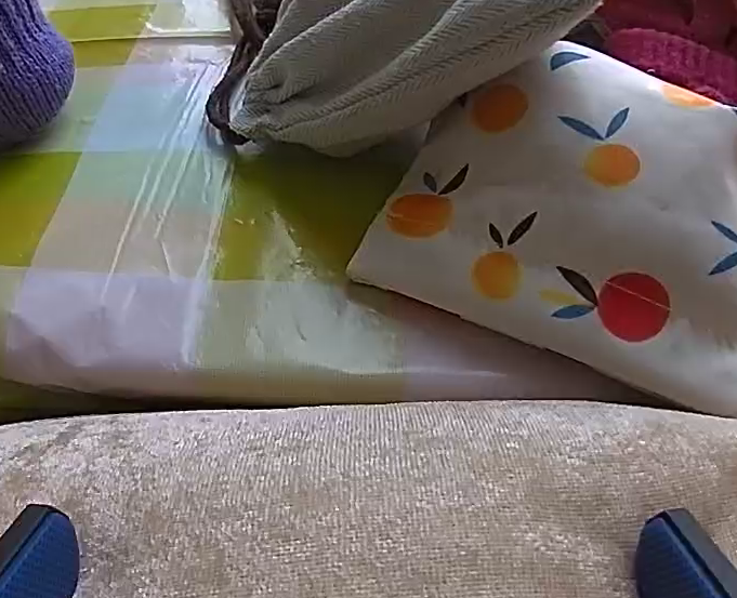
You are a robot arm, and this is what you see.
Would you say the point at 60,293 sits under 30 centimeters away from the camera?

Yep

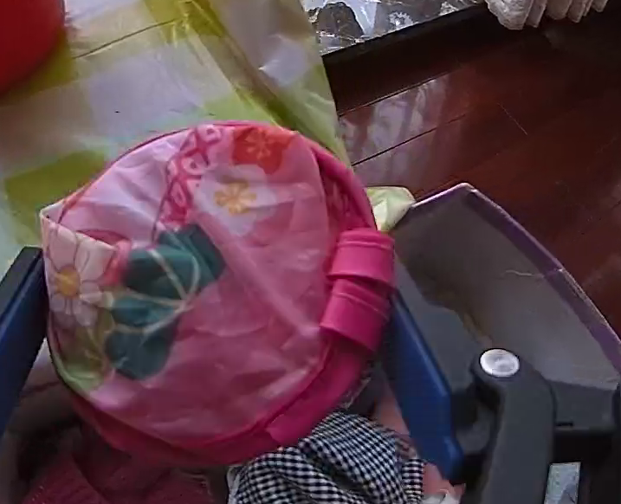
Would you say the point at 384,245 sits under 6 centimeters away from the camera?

Nope

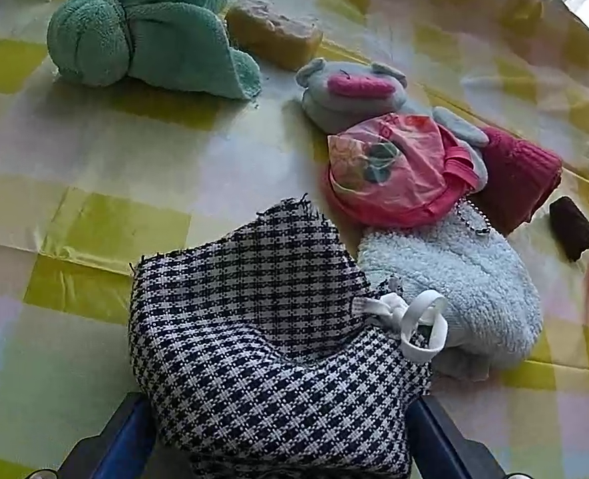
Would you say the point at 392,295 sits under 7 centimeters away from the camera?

Nope

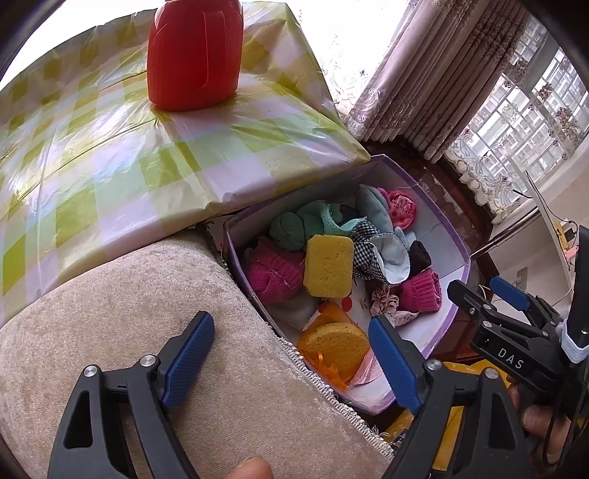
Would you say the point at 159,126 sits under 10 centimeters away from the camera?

Nope

